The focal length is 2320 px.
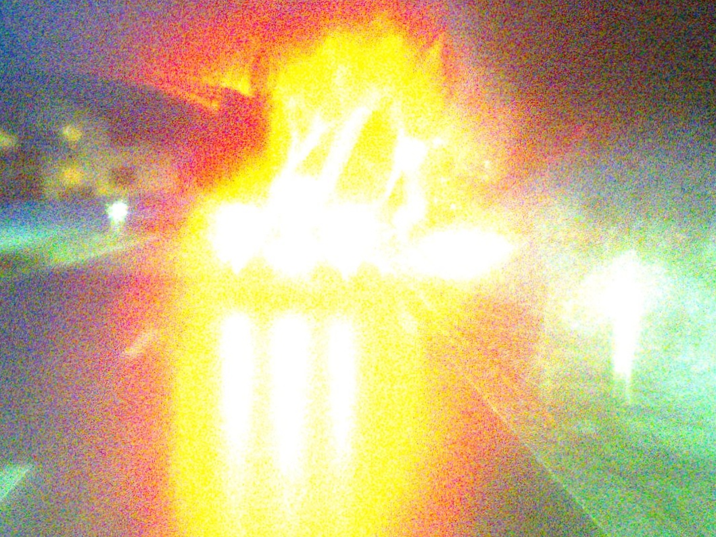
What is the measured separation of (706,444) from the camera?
14.2 meters

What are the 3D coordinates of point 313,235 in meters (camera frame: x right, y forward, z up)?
(-0.57, 29.43, 0.42)

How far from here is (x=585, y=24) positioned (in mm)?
53054

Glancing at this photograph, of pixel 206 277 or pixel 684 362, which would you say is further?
pixel 206 277

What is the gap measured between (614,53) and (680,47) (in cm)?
1775

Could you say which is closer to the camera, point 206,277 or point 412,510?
point 412,510

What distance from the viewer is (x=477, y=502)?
11118mm

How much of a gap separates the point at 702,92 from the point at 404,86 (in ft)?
101

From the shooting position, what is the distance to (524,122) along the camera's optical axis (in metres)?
64.9

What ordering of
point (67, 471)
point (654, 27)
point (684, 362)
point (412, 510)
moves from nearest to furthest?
point (412, 510) → point (67, 471) → point (684, 362) → point (654, 27)

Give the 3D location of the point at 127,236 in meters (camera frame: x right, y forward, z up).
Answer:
(-6.29, 63.12, 0.87)

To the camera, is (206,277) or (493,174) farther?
(493,174)

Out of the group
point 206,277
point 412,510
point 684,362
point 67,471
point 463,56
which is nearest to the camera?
point 412,510

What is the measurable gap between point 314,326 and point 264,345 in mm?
676

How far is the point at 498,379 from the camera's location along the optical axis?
60.1 ft

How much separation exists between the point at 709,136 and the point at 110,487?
2113 cm

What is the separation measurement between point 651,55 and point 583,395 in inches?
807

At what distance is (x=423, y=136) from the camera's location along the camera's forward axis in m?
64.9

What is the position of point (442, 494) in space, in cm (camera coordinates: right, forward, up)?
(41, 1133, -109)

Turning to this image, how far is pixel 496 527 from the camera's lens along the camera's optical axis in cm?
1075

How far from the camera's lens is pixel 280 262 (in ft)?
96.7

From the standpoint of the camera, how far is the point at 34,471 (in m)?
11.8

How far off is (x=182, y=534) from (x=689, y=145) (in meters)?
23.4
